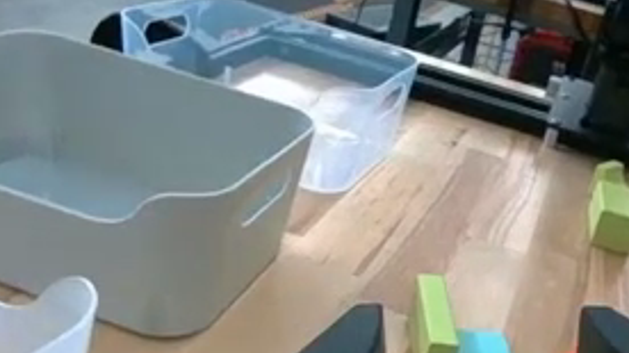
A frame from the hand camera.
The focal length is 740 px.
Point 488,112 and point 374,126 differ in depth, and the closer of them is point 374,126.
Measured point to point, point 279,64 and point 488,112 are 22.1 centimetres apart.
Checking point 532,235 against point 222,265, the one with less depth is point 222,265.
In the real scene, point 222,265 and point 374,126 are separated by 22.9 centimetres, point to point.
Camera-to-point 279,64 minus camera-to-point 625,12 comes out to 13.4 centimetres.
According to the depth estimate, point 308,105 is 68.5 centimetres from the camera.
